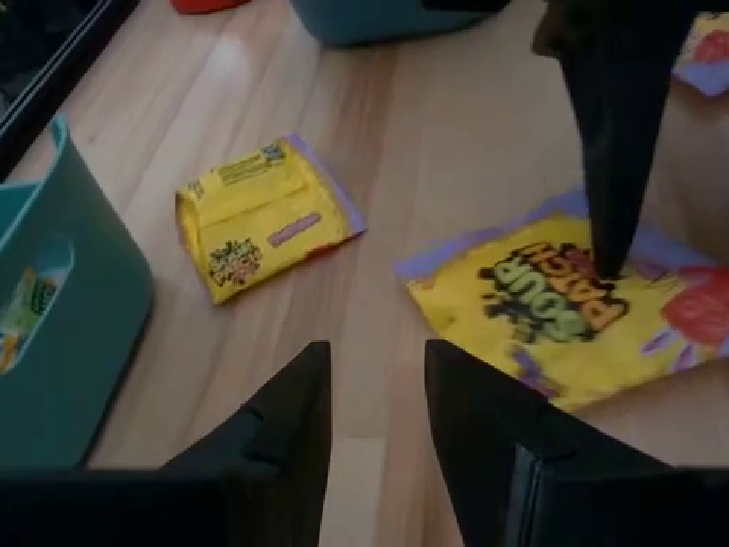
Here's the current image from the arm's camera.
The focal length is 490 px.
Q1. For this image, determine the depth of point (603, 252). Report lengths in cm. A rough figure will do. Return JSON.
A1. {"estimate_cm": 15}

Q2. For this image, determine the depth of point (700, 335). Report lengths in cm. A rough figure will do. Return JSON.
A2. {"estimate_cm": 14}

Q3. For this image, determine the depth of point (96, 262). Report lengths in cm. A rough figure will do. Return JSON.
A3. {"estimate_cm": 17}

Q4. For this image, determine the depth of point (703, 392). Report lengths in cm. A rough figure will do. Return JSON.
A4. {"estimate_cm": 14}

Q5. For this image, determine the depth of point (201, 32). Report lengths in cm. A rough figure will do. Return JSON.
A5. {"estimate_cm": 38}

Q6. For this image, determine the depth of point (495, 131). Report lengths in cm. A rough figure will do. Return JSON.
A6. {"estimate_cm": 22}

